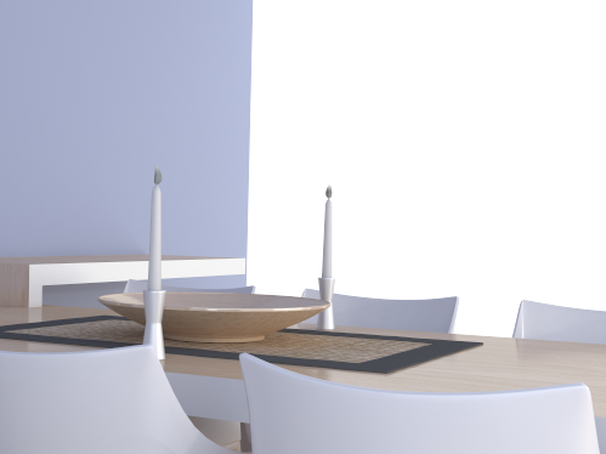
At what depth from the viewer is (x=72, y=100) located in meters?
3.88

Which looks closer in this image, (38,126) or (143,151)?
(38,126)

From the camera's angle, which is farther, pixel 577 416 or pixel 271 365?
pixel 271 365

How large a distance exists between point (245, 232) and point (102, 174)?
1.19 m

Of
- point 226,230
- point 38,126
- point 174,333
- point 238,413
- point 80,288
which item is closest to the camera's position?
point 238,413

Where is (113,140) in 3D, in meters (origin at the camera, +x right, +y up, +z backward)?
(-0.73, 0.34, -4.12)

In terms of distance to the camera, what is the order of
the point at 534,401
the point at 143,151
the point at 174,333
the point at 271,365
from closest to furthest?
the point at 534,401
the point at 271,365
the point at 174,333
the point at 143,151

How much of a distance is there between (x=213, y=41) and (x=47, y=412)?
3.48 meters

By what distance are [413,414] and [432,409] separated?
0.02 metres

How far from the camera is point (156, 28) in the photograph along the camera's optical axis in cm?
438

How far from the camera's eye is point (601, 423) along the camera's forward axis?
4.77 feet

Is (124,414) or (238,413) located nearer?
(124,414)

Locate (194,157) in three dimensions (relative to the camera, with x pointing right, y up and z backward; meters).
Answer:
(-0.47, 0.30, -4.68)

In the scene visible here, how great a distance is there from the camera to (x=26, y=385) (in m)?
1.49

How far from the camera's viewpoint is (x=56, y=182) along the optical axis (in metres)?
3.80

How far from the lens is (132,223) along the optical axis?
4.25 m

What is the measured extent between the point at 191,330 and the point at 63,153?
6.18 feet

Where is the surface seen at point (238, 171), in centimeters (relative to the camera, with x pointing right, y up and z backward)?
(-30, 26, -505)

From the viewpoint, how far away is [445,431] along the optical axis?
124cm

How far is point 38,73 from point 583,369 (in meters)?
2.37

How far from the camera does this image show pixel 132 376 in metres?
1.47

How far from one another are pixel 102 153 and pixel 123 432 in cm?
268

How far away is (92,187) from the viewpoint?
4.00 meters
